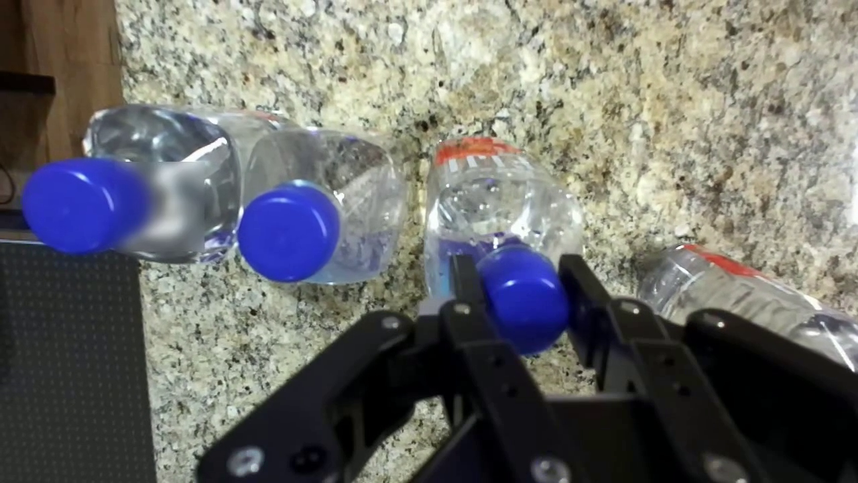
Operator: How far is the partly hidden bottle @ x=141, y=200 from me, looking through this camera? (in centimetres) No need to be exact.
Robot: 16
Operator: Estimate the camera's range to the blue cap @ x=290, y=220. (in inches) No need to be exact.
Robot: 6
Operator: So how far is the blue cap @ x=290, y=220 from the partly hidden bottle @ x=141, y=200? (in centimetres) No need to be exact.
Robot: 5
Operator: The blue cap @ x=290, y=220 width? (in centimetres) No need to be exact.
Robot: 3
